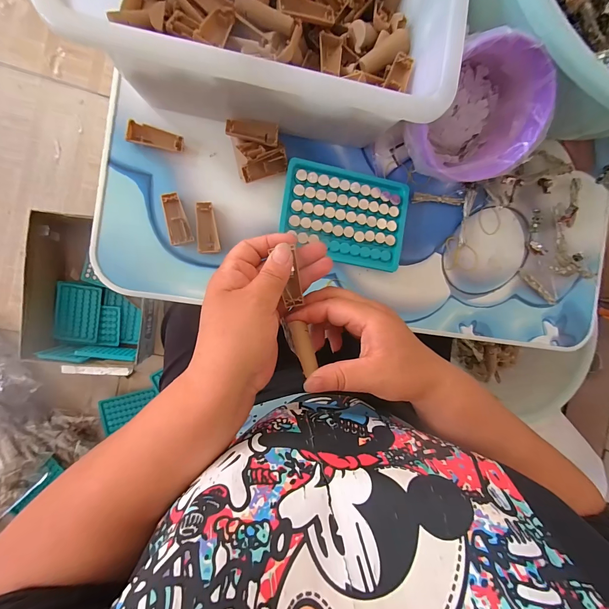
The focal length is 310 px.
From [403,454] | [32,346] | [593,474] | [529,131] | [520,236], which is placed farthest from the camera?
[593,474]

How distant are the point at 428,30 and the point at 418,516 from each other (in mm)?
371

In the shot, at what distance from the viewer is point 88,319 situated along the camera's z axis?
75.6 centimetres

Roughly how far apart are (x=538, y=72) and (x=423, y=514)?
35.6 centimetres

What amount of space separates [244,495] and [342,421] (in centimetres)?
9.8

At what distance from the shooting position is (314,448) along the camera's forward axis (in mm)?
232

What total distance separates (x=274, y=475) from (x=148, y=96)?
34.3 cm

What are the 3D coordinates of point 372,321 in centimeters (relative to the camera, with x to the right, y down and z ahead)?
(5.2, 1.3, 24.3)

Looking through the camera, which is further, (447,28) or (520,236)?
(520,236)

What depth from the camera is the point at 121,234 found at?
0.304m

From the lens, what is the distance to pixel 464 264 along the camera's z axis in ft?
1.212

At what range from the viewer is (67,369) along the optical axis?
65.7cm

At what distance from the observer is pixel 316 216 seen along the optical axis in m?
0.327

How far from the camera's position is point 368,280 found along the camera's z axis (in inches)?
13.79

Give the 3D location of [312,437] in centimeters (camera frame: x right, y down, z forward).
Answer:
(0.6, 10.1, 23.9)

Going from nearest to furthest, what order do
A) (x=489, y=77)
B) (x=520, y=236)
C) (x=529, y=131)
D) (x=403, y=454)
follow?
(x=403, y=454) → (x=529, y=131) → (x=489, y=77) → (x=520, y=236)

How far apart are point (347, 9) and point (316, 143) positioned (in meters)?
0.115

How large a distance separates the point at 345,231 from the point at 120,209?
223 millimetres

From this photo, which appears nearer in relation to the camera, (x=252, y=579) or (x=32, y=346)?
(x=252, y=579)

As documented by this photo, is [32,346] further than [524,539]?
Yes

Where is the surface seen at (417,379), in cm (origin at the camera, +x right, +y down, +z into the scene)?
(8.7, 5.8, 24.2)

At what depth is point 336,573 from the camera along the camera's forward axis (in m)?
0.172

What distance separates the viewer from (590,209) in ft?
1.267
